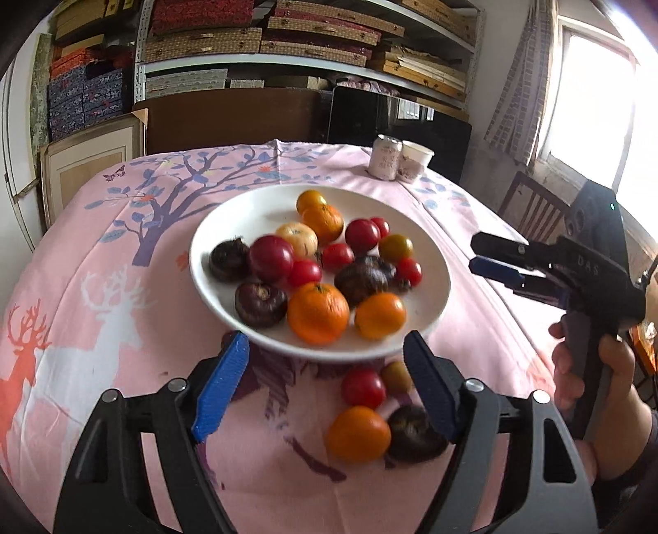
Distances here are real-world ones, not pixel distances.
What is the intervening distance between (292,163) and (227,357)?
0.475m

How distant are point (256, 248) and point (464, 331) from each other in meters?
0.214

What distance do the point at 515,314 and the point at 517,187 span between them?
2.622 ft

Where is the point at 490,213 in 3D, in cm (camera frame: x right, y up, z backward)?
(36.3, 12.6, -46.2)

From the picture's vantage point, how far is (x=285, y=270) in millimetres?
200

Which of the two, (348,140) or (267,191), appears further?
(348,140)

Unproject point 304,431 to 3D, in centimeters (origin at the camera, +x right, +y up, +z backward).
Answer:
(-1.3, -10.5, -14.1)

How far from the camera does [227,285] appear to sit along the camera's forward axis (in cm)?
20.8

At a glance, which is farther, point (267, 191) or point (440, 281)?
point (267, 191)

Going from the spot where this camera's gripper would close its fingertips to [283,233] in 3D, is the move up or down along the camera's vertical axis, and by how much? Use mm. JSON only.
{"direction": "up", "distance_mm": 69}

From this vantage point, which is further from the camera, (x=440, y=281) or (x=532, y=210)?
(x=532, y=210)

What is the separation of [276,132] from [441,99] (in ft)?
3.466

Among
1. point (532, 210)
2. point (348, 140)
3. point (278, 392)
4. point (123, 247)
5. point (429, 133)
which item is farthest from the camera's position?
point (429, 133)

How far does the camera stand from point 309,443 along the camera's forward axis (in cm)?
13.5

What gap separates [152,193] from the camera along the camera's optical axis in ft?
1.119

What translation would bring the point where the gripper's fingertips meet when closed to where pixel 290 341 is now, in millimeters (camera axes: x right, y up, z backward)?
(-24, -15, -43)

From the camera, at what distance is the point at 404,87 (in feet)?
3.654

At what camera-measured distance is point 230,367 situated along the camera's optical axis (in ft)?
0.302

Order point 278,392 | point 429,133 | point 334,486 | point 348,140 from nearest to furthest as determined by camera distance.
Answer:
1. point 334,486
2. point 278,392
3. point 348,140
4. point 429,133

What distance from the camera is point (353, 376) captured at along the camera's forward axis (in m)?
0.156

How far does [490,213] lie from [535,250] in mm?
410

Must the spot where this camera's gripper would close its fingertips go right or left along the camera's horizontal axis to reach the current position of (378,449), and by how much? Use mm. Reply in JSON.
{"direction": "right", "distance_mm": 32}

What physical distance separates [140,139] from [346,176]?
3.175 ft

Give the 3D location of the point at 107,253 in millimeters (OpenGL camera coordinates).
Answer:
(-259, 20, -219)

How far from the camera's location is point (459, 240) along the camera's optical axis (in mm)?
359

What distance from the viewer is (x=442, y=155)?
4.323 feet

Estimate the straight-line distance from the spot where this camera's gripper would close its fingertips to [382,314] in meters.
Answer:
0.063
